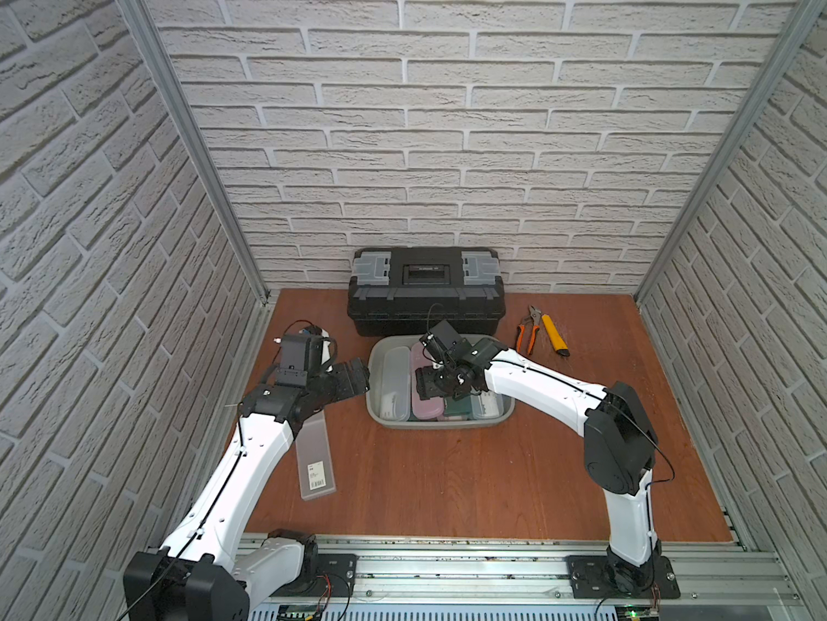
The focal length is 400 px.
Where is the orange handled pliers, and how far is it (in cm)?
(534, 315), 117.1 cm
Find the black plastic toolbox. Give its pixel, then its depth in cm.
(434, 289), 99.8 cm
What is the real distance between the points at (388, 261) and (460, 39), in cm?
50.9
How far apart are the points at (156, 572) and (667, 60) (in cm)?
112.9
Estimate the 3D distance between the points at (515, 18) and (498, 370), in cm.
64.5
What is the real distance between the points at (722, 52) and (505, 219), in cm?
53.0
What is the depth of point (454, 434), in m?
0.942
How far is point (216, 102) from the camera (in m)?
0.853
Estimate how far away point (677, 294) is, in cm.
109.7
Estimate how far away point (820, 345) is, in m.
0.686
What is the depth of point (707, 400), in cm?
97.6
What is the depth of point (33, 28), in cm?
53.8
